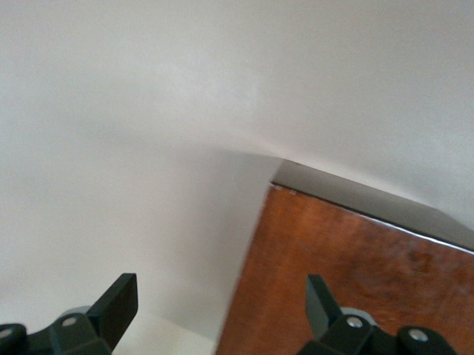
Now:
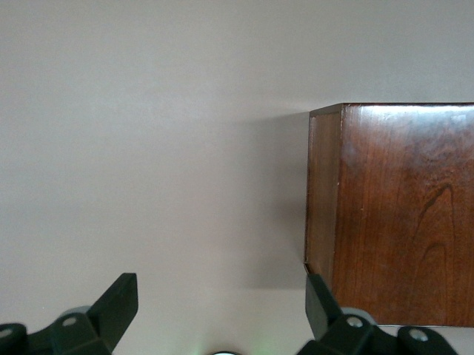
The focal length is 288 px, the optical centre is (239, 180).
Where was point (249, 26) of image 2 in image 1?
[243, 39]
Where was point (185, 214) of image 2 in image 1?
[125, 221]
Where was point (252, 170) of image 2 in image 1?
[204, 201]
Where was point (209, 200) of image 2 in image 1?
[152, 215]
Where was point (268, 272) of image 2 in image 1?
[192, 311]
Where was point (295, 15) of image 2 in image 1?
[301, 41]
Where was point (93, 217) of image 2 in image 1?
[41, 192]
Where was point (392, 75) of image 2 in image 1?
[397, 147]
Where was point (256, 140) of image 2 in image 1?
[216, 171]
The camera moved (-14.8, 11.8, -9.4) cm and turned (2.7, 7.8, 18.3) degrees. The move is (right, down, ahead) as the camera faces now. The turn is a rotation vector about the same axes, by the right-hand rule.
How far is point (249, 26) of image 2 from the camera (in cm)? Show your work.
Same point in image 1: (243, 39)
Lens distortion: small
Without the rotation = (243, 39) rotated by (-2.7, -7.8, -18.3) degrees = (162, 65)
Parallax in x = 162 - 249 = -87 px
Pixels from centre = 162 - 239 = -77 px
Depth = (focal length * move right - pixels from centre * move ahead) / parallax = (288 * (-14.8) - (-77) * (-9.4)) / (-87) = (-4262.4 - 723.8) / (-87) = -4986.2 / (-87) = 57.3 cm
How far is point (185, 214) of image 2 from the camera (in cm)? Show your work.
Same point in image 1: (125, 221)
Lens distortion: small
Without the rotation = (125, 221) rotated by (-2.7, -7.8, -18.3) degrees = (99, 281)
Parallax in x = 99 - 185 = -86 px
Pixels from centre = 99 - 239 = -140 px
Depth = (focal length * move right - pixels from centre * move ahead) / parallax = (288 * (-14.8) - (-140) * (-9.4)) / (-86) = (-4262.4 - 1316) / (-86) = -5578.4 / (-86) = 64.9 cm
